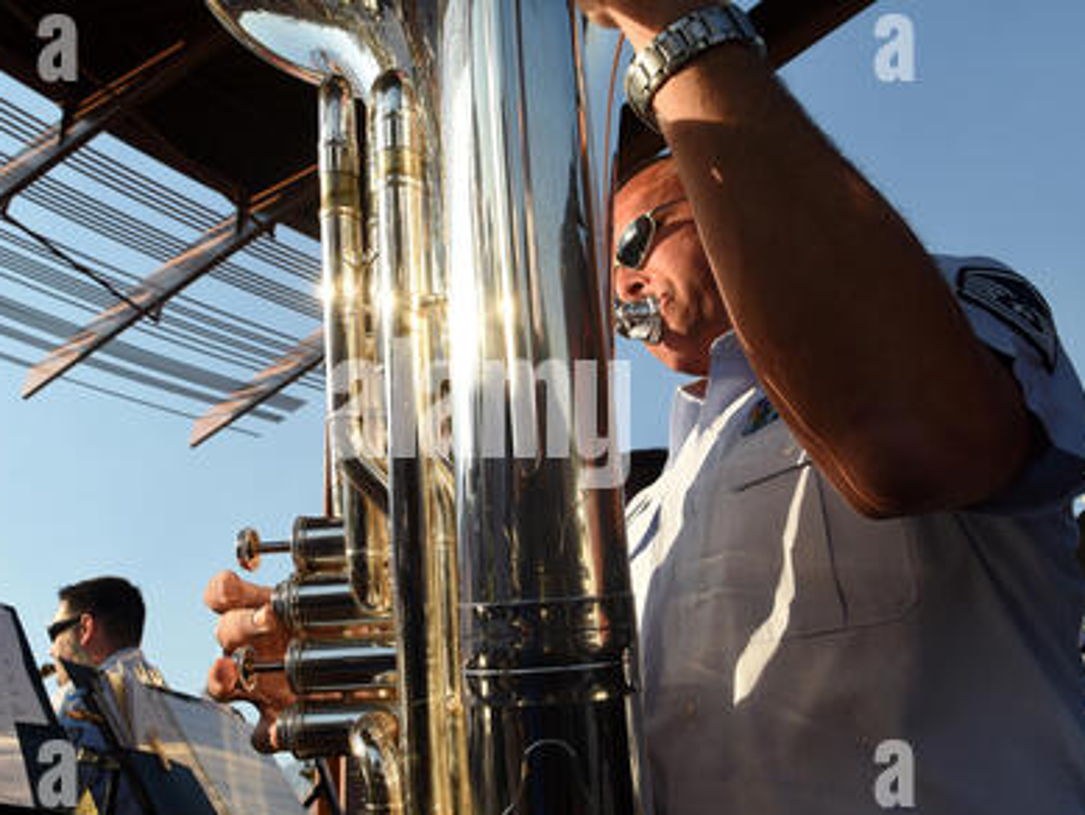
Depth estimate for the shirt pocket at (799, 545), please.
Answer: 75.0 cm.
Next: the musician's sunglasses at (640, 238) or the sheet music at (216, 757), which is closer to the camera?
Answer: The musician's sunglasses.
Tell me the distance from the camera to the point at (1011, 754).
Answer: 70.4 cm.
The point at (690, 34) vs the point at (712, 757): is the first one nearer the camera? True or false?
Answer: True.
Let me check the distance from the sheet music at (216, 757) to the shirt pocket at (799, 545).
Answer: 88.9 cm.
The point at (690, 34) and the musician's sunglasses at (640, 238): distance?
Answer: 42.1 cm.
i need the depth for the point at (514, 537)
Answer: 52.0 cm.
